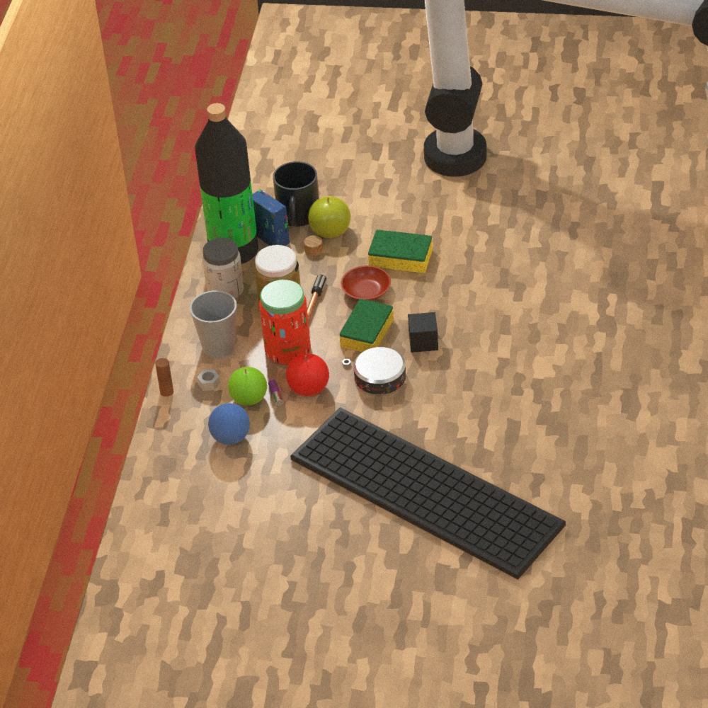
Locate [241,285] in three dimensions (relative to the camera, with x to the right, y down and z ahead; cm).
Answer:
(-19.3, -11.8, 358.6)

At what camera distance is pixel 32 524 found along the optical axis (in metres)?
4.098

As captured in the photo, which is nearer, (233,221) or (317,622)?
(317,622)

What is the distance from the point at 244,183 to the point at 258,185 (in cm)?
26.3

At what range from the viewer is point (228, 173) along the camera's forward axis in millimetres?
3515

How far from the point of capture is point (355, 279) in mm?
3604

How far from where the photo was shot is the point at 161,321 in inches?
186.20

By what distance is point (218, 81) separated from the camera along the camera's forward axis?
5.375 metres

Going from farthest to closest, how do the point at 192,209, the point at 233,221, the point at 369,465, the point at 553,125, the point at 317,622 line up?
the point at 192,209 > the point at 553,125 > the point at 233,221 > the point at 369,465 > the point at 317,622

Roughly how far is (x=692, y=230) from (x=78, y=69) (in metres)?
1.335

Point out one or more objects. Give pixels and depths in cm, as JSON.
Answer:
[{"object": "jar", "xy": [284, 321], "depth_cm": 339.4}, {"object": "nut", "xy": [208, 376], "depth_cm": 345.0}]

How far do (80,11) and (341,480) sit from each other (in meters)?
1.410

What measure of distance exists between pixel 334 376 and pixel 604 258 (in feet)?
1.763

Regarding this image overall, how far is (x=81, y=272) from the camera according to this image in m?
4.332

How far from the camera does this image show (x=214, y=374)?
3438 mm

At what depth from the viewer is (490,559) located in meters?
3.125

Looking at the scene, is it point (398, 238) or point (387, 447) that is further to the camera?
point (398, 238)

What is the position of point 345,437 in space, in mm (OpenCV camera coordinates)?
(-13, 133, 3319)
